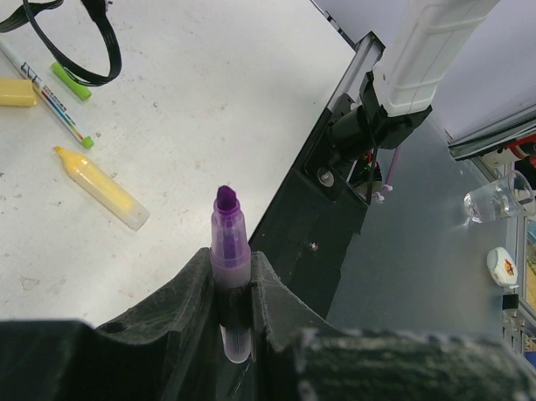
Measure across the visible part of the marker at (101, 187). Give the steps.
True size ~ 10.4 cm
Endpoints: (55, 147), (143, 223)
Size in the image = sqrt((143 - 55)**2 + (223 - 147)**2) = 116 px
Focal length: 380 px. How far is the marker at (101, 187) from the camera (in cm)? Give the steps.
Depth = focal length * true size / size in the image = 380 * 10.4 / 116 = 34.1 cm
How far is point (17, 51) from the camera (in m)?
0.354
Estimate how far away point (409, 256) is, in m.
0.597
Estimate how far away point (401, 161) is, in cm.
66.8
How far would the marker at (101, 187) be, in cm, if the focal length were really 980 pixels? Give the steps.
Depth = focal length * true size / size in the image = 980 * 10.4 / 116 = 87.9 cm
